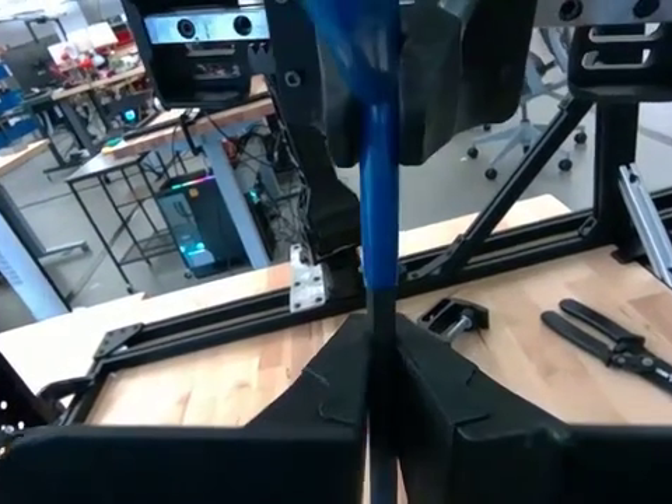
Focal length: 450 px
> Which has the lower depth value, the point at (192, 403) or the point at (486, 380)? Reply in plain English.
That would be the point at (486, 380).
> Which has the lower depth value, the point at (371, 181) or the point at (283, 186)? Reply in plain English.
That would be the point at (371, 181).
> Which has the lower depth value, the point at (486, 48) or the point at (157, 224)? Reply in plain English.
That would be the point at (486, 48).
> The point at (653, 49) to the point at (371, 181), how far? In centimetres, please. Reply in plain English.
Estimated: 12.0 cm.
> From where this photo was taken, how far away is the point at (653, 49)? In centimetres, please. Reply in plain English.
Roughly 14.0 cm from the viewpoint.
